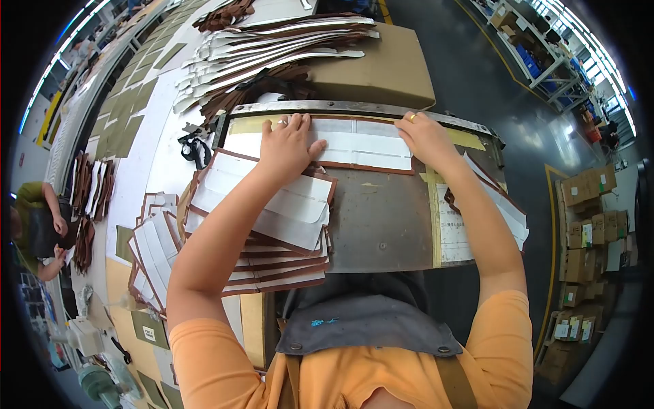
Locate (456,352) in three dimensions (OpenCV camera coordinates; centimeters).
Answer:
(13.3, 15.0, 15.6)

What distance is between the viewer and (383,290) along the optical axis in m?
0.472

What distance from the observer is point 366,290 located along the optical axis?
0.474 m

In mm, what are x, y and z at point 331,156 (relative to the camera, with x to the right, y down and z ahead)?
(0, -92, 343)

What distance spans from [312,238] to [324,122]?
20.7 cm

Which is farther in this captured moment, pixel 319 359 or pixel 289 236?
pixel 289 236

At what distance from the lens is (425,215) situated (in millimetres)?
338

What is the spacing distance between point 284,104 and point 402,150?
239 millimetres

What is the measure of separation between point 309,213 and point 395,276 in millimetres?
315

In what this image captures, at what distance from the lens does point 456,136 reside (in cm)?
36.8

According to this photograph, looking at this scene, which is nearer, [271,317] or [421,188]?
[421,188]

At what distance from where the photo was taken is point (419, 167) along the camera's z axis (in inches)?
13.85

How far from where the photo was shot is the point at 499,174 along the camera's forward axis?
36.2cm

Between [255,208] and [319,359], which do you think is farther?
[255,208]

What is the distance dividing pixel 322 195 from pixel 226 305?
356mm

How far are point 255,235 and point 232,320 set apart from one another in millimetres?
273

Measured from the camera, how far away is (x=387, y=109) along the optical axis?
36.6cm

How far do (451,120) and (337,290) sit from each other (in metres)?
0.463

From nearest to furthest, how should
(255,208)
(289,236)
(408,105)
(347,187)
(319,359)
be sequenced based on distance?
1. (319,359)
2. (255,208)
3. (289,236)
4. (347,187)
5. (408,105)

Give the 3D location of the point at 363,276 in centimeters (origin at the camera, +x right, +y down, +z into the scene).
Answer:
(7.7, 15.5, 48.4)

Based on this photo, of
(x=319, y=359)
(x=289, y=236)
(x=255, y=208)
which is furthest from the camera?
(x=289, y=236)

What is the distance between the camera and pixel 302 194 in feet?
1.031

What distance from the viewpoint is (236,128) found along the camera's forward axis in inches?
14.22
